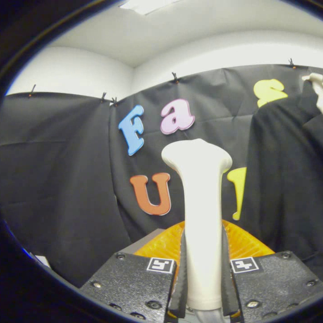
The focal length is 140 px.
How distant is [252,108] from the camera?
552 millimetres

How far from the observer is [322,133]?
0.110 meters

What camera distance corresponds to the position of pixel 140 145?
0.829m

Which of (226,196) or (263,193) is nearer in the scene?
(263,193)

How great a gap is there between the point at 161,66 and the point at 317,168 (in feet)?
4.499

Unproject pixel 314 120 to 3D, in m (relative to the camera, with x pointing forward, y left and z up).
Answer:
(0.121, -0.234, 0.083)

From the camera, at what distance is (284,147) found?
0.556 ft

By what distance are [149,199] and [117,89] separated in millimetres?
1124

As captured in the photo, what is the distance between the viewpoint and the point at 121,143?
0.916 meters

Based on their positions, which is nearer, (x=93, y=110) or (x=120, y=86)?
(x=93, y=110)

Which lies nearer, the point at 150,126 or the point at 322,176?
the point at 322,176

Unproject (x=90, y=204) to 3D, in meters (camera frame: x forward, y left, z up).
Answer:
(0.749, 0.447, -0.276)

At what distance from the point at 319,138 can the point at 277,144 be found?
0.081m

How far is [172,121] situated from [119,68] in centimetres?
108.3

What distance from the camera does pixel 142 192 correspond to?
2.784 feet

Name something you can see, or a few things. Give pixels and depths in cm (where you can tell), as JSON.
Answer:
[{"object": "steamer", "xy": [201, 215]}, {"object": "jacket", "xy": [309, 188], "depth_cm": 12.9}]

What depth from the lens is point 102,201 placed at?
82.6 cm

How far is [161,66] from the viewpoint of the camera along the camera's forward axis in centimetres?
102.5
